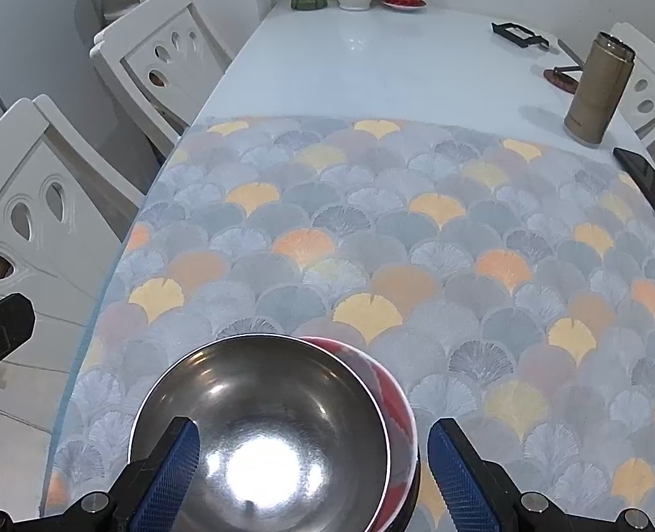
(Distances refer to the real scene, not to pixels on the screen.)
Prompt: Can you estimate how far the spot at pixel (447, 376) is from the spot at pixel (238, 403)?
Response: 178 mm

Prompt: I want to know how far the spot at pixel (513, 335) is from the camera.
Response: 300 mm

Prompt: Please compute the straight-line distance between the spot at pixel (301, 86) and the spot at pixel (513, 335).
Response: 470 mm

